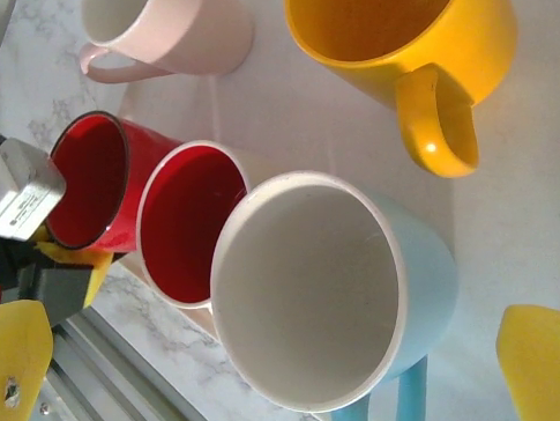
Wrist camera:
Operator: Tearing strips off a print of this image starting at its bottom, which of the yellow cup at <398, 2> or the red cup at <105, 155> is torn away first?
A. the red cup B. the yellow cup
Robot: A
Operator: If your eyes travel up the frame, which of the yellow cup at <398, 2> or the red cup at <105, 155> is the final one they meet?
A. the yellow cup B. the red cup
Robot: A
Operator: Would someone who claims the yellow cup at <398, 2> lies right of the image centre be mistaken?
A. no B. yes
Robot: A
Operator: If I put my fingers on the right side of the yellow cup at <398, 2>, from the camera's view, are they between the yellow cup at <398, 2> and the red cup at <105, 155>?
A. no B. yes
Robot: A
